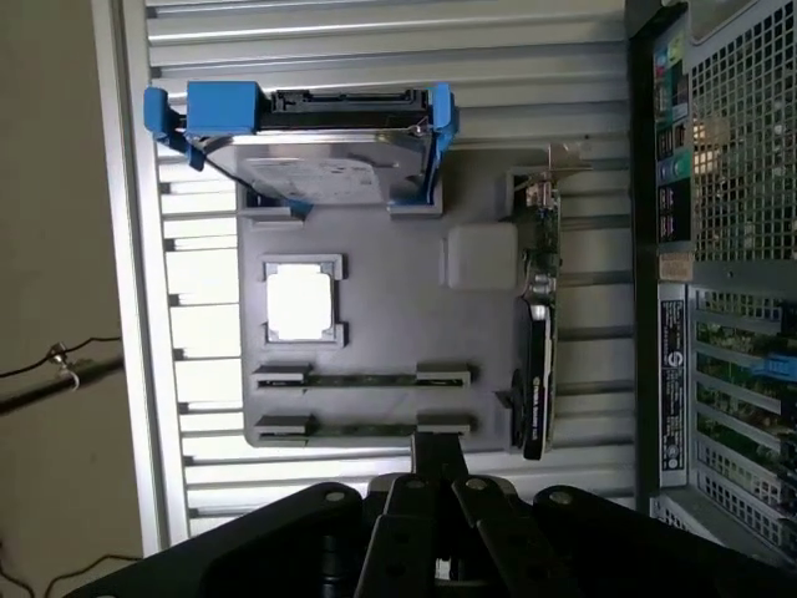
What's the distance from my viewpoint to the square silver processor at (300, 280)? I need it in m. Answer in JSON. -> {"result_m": 0.328}
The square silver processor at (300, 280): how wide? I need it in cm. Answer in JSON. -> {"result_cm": 4.6}
